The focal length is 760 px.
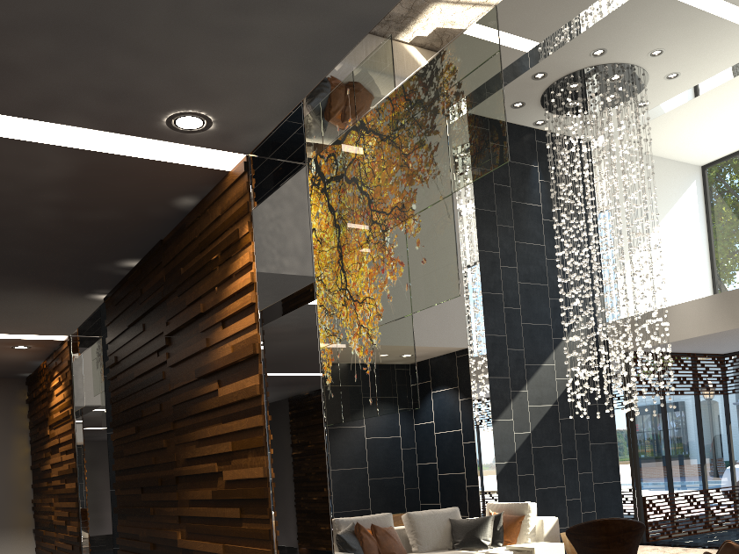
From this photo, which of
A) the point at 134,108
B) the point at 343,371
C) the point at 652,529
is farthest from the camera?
the point at 652,529

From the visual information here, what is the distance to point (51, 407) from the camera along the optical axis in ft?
26.1

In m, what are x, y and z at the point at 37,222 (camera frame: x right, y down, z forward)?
(-1.83, -0.29, 4.26)

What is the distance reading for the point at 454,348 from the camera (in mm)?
9771

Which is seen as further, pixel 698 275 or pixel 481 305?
pixel 698 275

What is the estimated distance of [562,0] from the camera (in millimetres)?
8522

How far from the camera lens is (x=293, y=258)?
365 centimetres

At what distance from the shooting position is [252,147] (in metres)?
3.60

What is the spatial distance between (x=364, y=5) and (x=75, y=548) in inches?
239

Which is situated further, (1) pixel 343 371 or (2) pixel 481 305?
(2) pixel 481 305

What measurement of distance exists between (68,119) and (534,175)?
8.70 metres

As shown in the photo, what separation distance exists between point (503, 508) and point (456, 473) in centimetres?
175

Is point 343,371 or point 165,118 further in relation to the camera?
point 343,371

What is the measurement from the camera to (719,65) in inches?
398

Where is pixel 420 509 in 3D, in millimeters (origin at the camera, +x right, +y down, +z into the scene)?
(729, 3236, 10283)

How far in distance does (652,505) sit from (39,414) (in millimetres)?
8490

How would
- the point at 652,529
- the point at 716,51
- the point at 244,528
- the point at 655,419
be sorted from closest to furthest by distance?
the point at 244,528 → the point at 716,51 → the point at 652,529 → the point at 655,419

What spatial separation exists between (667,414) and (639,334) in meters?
3.18

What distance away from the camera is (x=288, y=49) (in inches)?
113

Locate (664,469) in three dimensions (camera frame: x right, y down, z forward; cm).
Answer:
(446, 287, 1123)

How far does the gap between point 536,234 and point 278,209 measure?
7.72 m

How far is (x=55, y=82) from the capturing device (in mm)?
2930

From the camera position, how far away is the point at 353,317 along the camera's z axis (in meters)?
5.14
